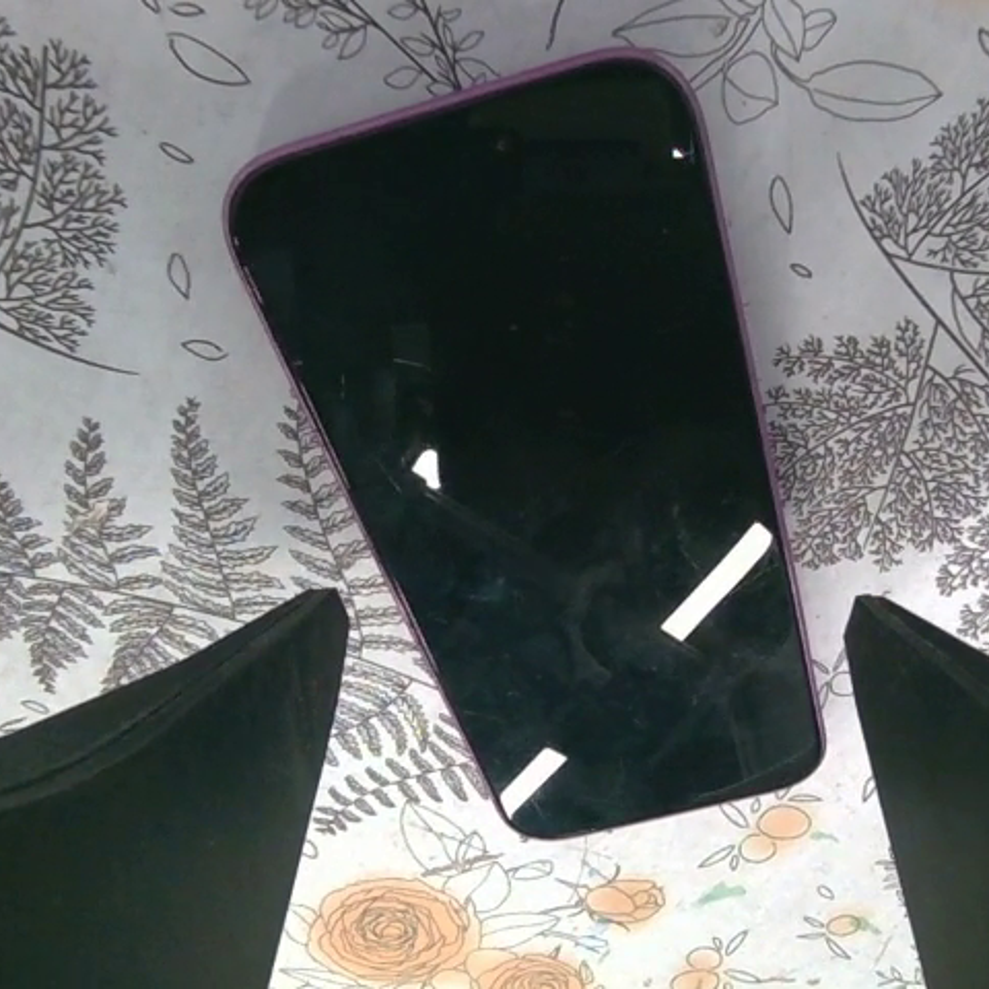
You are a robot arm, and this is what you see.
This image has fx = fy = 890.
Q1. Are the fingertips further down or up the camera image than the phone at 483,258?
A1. Down.

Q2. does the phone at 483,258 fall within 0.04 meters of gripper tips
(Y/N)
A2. N.

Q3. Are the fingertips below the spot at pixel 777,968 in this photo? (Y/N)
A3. N.

